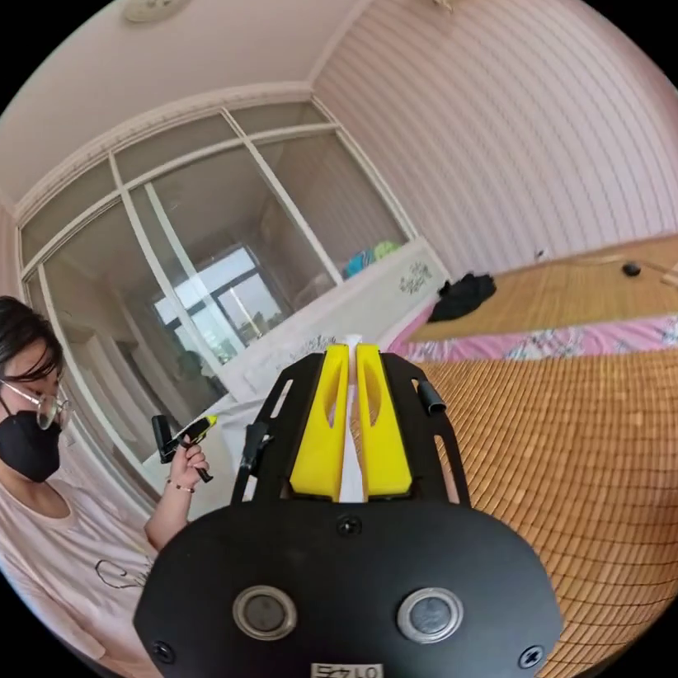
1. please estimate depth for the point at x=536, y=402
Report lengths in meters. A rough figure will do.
The camera is 0.48m from the point at x=536, y=402.
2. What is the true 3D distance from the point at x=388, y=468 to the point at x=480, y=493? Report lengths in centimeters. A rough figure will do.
About 53cm, straight-line.
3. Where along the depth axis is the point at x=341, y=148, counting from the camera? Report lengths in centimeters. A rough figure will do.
Roughly 146cm from the viewpoint.
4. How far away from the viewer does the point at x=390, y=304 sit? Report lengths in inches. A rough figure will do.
The depth is 55in.
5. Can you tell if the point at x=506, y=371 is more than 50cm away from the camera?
Yes
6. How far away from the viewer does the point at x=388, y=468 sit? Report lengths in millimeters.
60mm, roughly.
